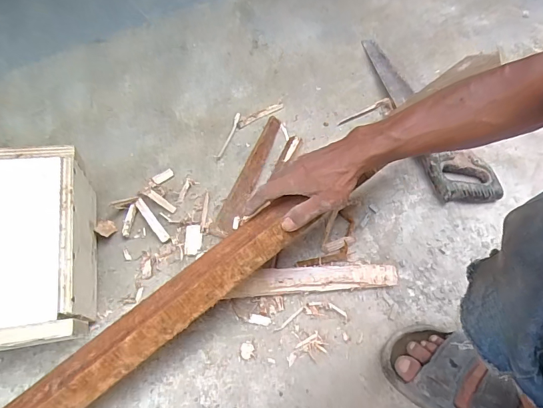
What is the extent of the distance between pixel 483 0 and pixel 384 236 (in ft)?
2.630

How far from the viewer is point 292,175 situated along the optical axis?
1.452ft

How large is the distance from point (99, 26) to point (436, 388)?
2.888 feet

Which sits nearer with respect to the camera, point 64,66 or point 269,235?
point 269,235

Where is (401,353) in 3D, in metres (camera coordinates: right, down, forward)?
(0.177, 0.203, 0.518)

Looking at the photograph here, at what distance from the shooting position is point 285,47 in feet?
2.736

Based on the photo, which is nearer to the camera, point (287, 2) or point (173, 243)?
point (173, 243)

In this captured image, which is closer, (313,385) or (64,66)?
(313,385)

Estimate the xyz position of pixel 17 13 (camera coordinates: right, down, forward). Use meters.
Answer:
(-0.509, -0.381, 0.782)

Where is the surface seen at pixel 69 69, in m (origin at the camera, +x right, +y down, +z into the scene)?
(-0.363, -0.241, 0.697)

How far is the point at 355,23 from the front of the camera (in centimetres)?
90.1

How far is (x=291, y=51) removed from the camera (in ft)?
2.742

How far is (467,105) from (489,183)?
350 millimetres

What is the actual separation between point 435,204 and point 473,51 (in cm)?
50.3

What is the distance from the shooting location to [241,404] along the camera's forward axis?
49.7 cm

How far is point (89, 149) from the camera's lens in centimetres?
66.5

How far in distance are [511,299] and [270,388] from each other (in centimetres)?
36.1

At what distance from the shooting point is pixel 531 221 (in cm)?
22.6

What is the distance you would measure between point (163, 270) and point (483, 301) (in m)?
0.461

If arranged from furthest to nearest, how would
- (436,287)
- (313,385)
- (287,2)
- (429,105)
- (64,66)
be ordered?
(287,2)
(64,66)
(436,287)
(313,385)
(429,105)

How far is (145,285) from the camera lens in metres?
0.585

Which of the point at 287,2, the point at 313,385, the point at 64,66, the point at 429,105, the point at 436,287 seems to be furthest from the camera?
the point at 287,2

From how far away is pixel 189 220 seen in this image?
63.5cm
